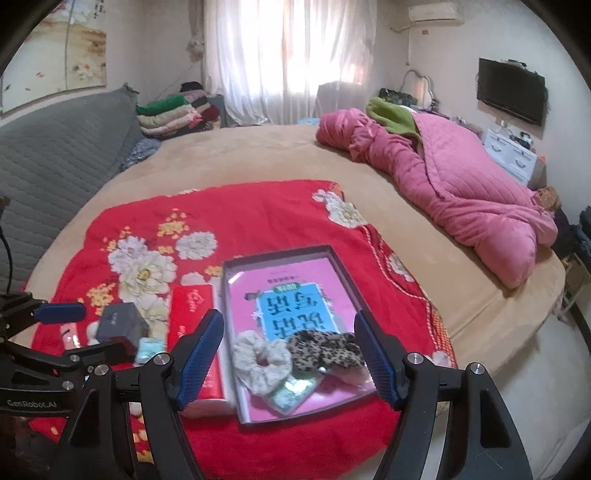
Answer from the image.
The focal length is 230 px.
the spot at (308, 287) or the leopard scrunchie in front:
leopard scrunchie
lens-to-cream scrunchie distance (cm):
29.6
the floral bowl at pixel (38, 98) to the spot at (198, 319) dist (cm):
Not in this picture.
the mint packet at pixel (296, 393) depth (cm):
25.2
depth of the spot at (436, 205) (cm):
57.8
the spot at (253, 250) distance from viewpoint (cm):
50.9
